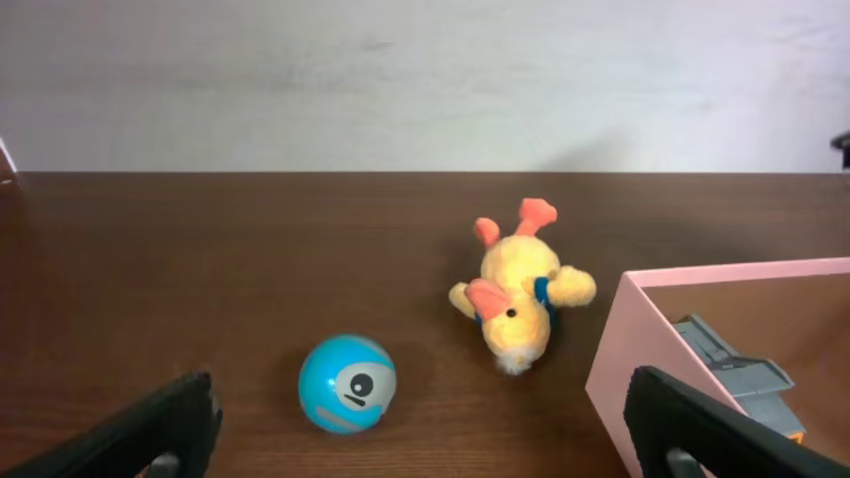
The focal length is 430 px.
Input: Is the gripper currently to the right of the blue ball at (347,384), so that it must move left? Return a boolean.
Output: True
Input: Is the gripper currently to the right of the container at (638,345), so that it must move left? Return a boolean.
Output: False
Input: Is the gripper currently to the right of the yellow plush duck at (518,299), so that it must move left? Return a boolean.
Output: False
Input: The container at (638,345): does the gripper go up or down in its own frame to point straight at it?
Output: down
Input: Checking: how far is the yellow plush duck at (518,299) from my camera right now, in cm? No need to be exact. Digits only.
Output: 31
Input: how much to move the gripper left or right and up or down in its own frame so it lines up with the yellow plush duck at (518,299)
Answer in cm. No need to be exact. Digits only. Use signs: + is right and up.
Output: [7, -10]
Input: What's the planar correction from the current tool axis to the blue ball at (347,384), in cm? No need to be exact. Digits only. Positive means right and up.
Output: [-4, -11]
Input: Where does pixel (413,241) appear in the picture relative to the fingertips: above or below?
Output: Above
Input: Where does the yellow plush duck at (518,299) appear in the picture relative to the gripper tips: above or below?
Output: Above
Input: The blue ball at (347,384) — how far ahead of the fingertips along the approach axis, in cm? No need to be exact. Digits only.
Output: 11
